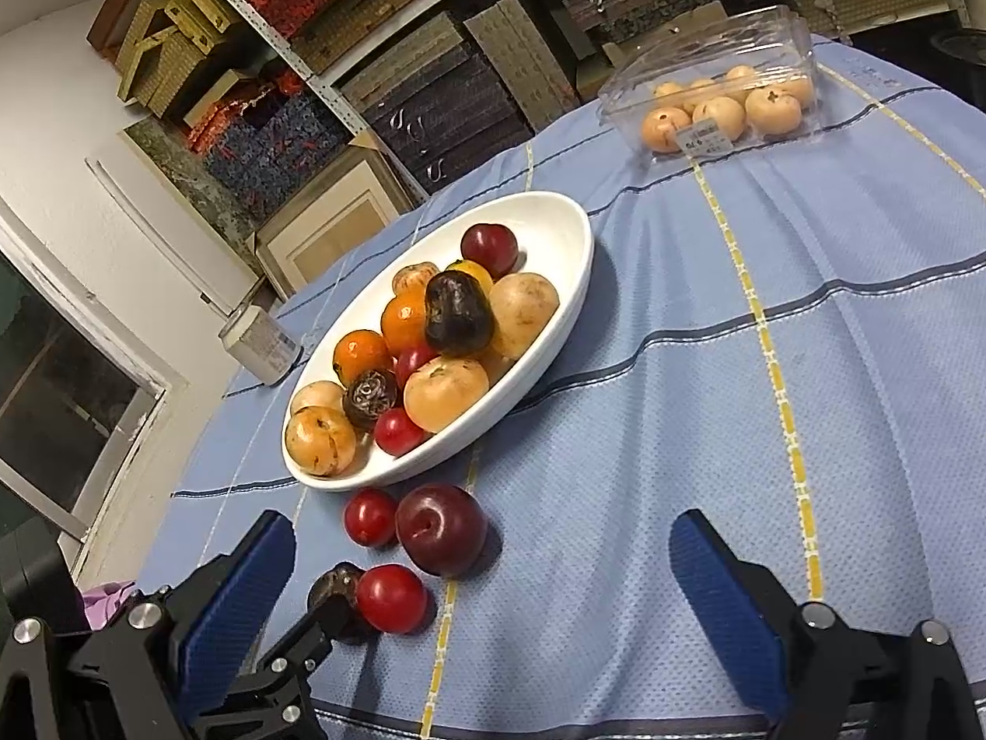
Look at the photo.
Q1. Where in the image do you see a dark chestnut-like fruit, and how far from the camera (in millimeters)? Answer in JSON.
A1. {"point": [335, 584], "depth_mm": 216}

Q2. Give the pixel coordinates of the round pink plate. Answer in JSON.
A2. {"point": null}

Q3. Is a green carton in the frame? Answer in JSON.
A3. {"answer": false}

Q4. Where in the image can you see the can? Answer in JSON.
A4. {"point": [260, 344]}

Q5. How wide is the dark plum located at x=442, y=528, so I know how far to open the claw? Use millimeters. Answer in JSON.
A5. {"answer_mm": 41}

